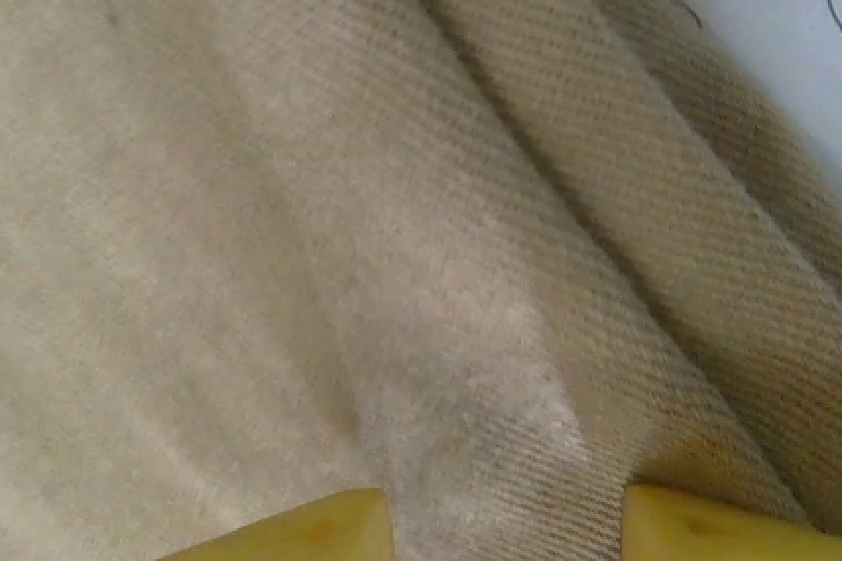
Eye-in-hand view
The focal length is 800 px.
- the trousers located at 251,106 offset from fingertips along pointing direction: 3 cm
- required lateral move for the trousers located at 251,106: left
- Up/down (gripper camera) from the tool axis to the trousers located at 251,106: up
